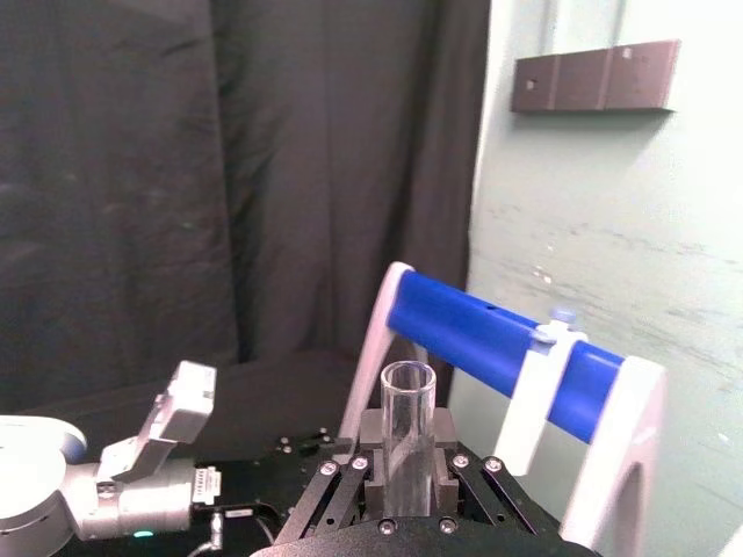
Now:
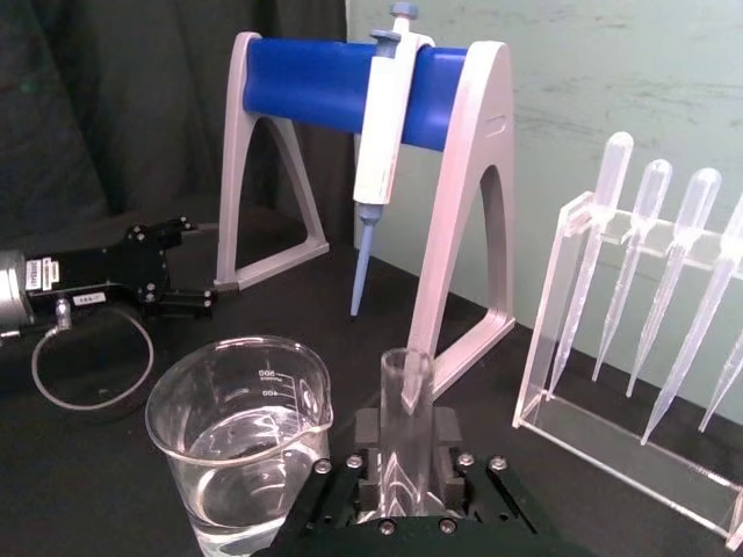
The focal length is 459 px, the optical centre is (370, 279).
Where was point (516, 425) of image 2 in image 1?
out of view
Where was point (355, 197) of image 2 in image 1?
hidden
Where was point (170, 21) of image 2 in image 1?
[322, 210]
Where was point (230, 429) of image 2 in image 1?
out of view
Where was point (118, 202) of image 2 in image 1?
[248, 349]
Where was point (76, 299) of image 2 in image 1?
[228, 513]
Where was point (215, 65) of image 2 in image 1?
[351, 244]
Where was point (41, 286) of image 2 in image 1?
[205, 498]
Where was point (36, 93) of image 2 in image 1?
[208, 264]
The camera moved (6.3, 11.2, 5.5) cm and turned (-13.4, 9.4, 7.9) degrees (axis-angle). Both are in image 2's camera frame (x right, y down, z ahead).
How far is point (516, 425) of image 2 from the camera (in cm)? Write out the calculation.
In image 1: out of view, so can't triangulate
Estimated depth ≈ 36.7 cm
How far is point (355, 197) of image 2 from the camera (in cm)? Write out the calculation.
In image 1: hidden, so can't triangulate
Estimated depth ≈ 34.8 cm
